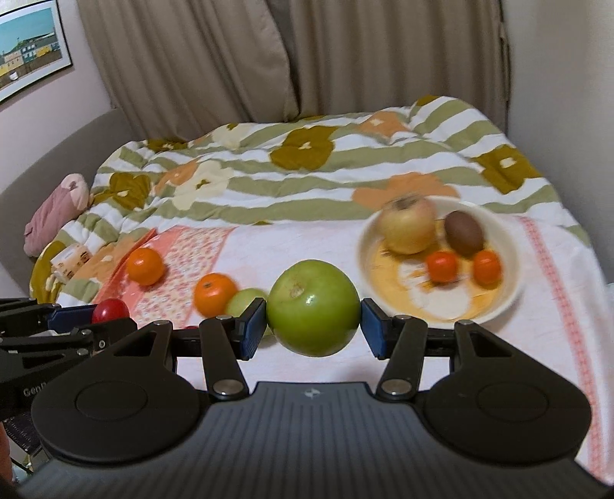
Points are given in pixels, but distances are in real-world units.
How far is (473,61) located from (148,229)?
61.96 inches

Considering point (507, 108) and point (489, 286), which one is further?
point (507, 108)

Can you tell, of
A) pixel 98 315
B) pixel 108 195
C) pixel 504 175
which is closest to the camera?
pixel 98 315

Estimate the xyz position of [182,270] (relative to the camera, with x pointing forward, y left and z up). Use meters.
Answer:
(0.407, 0.196, -0.053)

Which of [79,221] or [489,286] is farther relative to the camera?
[79,221]

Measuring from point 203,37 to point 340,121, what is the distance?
0.821 meters

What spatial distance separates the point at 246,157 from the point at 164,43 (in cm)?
88.7

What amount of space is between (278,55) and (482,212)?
1.062 meters

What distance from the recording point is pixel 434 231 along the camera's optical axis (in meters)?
0.304

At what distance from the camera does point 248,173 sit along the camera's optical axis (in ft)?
3.245

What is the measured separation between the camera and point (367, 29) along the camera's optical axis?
3.368 feet

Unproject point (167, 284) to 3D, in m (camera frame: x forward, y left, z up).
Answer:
(0.390, 0.215, -0.073)

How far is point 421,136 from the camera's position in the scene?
3.275 feet

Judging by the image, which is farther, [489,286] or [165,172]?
[165,172]

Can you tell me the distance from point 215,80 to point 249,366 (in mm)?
1384

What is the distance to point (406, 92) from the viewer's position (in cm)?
121.0

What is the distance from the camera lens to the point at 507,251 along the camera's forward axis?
284 millimetres

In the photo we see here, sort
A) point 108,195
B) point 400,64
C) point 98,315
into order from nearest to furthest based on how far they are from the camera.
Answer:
point 98,315 < point 108,195 < point 400,64

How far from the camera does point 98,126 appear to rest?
118.6 centimetres

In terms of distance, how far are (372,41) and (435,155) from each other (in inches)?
27.91

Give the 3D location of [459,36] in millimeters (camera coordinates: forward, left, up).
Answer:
(950, -689, 922)

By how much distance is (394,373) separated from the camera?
64 millimetres

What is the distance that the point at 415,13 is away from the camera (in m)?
0.923
